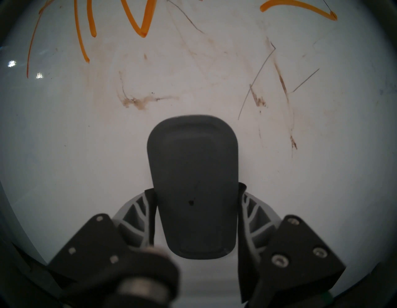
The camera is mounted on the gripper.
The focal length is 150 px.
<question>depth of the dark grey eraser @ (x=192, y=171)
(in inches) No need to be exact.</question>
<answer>Looks like 4 inches.</answer>
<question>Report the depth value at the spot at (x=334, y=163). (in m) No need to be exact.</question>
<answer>I'd estimate 0.12 meters.</answer>
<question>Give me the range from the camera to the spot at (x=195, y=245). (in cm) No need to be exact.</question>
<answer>Close to 11 centimeters.</answer>
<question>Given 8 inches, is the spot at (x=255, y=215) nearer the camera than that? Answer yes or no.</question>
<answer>Yes.</answer>
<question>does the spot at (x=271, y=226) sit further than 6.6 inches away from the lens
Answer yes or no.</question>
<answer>No.</answer>
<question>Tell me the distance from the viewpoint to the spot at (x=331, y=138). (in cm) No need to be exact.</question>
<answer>Approximately 11 centimeters.</answer>
